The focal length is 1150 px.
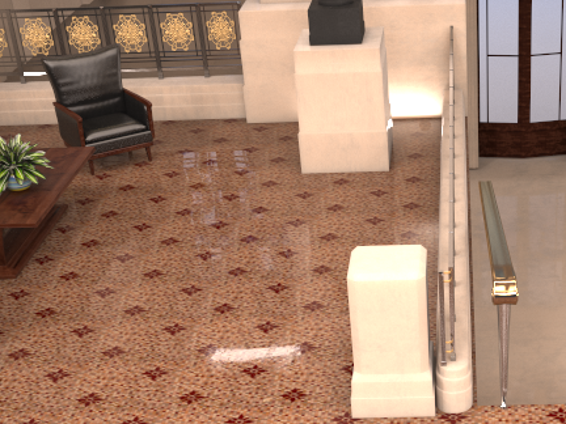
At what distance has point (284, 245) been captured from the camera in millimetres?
8224

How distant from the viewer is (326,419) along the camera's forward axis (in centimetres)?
604

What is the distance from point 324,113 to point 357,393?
375 centimetres

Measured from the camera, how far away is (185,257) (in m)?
8.18

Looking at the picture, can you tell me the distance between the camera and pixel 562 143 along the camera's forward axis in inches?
707

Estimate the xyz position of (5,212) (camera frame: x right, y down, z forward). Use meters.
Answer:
(-1.80, 0.03, 7.99)

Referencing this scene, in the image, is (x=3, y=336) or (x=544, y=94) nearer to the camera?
(x=3, y=336)

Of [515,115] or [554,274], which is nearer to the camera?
[554,274]

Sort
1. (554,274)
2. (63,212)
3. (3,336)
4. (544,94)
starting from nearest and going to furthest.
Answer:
(3,336) → (63,212) → (554,274) → (544,94)

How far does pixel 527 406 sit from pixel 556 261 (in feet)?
29.2

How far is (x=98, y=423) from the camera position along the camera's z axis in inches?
245

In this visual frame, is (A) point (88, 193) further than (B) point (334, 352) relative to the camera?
Yes

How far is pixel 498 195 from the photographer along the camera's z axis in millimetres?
16792

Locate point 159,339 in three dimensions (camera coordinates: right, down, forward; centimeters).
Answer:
(-75, 77, 707)

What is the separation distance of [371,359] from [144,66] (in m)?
13.1

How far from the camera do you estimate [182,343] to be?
6993 mm

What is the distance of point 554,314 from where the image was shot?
13239mm

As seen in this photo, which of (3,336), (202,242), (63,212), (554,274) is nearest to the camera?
(3,336)

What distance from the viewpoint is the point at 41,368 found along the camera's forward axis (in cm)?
687

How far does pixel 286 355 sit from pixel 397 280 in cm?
126

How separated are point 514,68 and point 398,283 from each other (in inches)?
489

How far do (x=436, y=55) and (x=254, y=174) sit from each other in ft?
6.71

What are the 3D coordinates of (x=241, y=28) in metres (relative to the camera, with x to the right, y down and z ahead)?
(-0.33, -1.54, 10.54)
